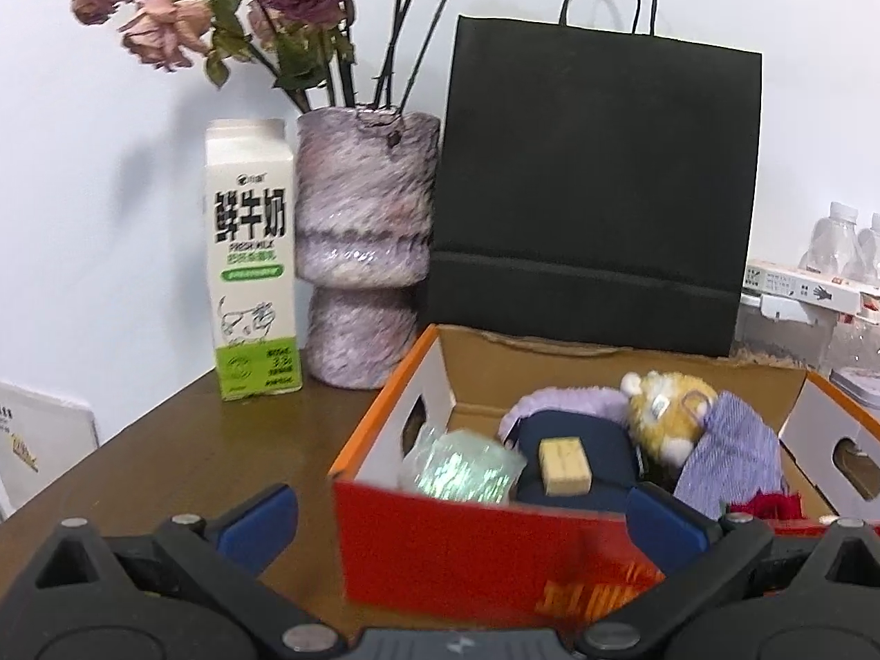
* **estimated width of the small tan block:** 2.4 centimetres.
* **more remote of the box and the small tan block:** The small tan block.
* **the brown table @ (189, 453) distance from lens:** 32.2 centimetres.
